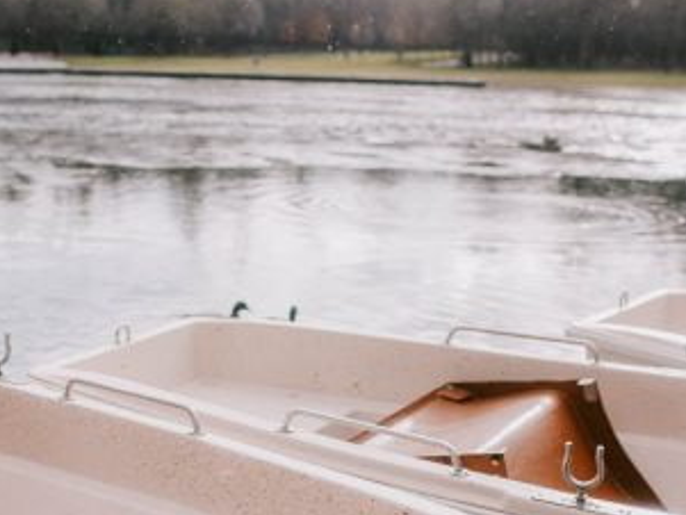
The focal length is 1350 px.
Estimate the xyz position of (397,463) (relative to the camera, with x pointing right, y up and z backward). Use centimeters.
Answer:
(18, -68, -445)

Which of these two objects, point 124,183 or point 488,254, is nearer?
point 488,254

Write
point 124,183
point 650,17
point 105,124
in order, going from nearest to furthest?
1. point 124,183
2. point 105,124
3. point 650,17

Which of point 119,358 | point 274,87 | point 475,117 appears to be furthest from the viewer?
point 274,87

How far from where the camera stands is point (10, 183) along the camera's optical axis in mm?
21305

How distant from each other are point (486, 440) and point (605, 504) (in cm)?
73

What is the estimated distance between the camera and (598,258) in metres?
15.9

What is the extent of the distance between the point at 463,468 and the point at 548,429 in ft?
2.03

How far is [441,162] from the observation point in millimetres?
28369

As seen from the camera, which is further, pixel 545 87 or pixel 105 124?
pixel 545 87

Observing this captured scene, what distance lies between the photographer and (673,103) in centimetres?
5656

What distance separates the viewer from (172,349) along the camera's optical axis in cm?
604

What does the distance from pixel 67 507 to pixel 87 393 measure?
702mm

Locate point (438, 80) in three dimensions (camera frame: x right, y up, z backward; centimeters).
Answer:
(494, 918, -7119)

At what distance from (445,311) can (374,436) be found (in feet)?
23.6

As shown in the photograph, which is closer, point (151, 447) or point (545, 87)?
point (151, 447)

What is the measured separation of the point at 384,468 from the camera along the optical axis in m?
4.45

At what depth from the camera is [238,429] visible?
475 cm

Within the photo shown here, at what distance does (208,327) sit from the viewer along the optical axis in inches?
244

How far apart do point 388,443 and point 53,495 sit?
4.35 feet

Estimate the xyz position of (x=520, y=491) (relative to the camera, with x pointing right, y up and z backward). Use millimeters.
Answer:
(559, -737, -4270)

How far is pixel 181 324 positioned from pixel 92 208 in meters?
12.7

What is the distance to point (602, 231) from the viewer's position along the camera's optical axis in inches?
721
